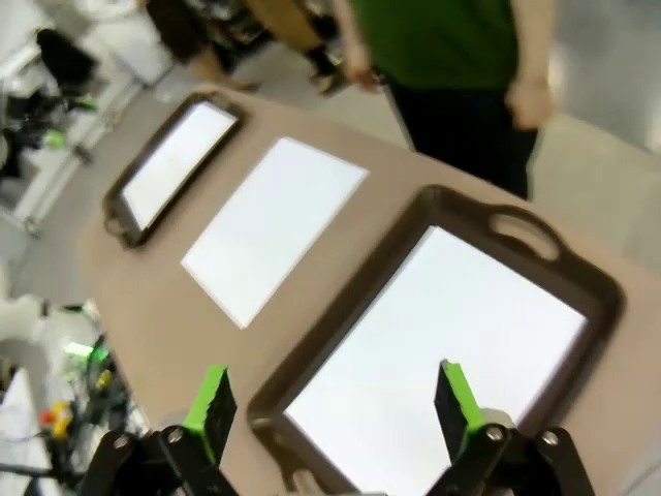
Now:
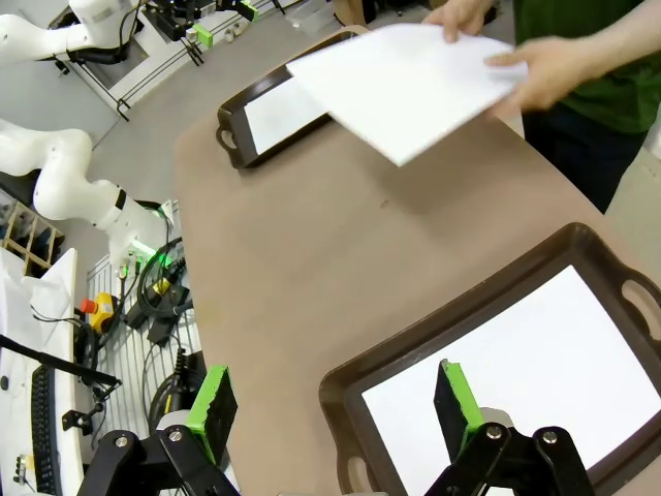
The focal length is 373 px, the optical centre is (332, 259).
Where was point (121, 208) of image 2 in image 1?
[47, 317]
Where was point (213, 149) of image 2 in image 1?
[106, 238]
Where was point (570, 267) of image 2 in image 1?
[432, 227]
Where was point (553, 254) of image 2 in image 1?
[416, 224]
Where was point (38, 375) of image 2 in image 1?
[27, 493]
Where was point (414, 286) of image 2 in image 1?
[301, 297]
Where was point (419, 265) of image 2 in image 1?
[300, 277]
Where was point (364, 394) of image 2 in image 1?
[287, 408]
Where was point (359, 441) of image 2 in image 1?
[298, 455]
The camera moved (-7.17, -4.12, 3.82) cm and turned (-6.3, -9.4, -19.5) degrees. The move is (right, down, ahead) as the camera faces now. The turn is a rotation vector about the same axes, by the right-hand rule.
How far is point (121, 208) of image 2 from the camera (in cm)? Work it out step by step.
Match in image 1: (47, 317)
Lens distortion: too large to triangulate
Depth by eye ≈ 81.5 cm
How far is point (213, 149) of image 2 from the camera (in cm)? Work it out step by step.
Match in image 1: (106, 238)
Lens distortion: too large to triangulate
Depth by eye ≈ 81.7 cm
